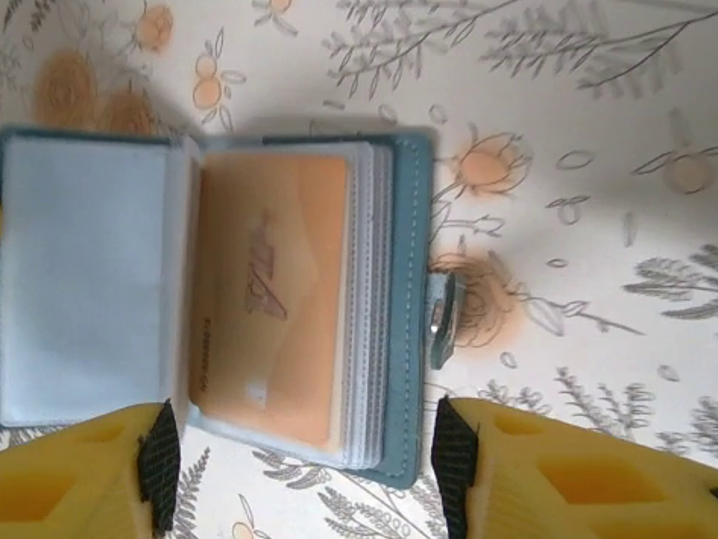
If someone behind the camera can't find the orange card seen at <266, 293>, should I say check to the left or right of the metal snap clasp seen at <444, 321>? left
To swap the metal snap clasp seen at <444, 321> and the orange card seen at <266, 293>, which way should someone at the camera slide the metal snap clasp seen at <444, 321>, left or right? left
